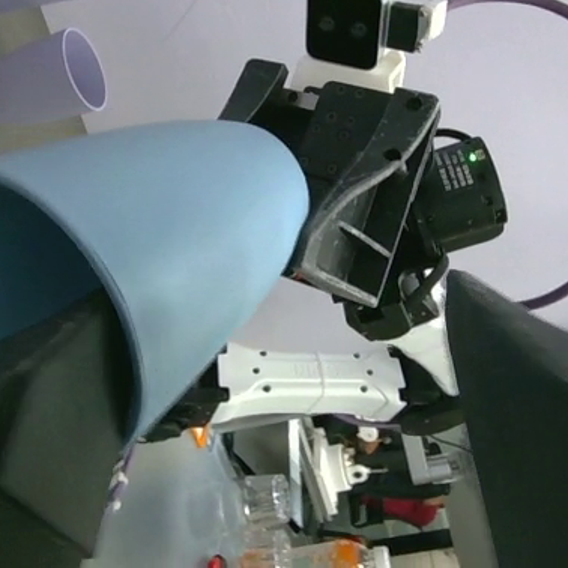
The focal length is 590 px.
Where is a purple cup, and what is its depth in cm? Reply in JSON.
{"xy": [48, 80], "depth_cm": 51.5}
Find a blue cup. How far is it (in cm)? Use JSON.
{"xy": [179, 215], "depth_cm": 14.3}
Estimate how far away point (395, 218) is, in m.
0.264
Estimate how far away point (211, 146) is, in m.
0.176
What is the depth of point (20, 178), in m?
0.122
